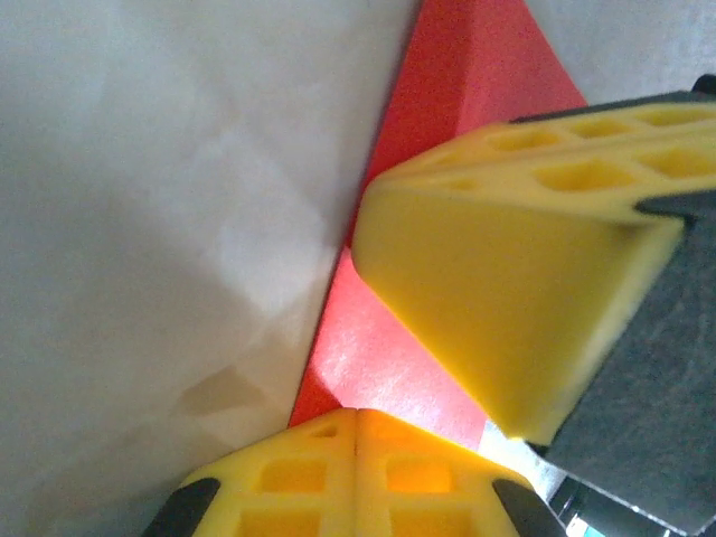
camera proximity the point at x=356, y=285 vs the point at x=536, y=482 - the point at x=356, y=285
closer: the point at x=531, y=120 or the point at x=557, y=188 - the point at x=557, y=188
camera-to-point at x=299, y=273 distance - 3 inches
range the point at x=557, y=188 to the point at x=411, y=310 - 1 inch
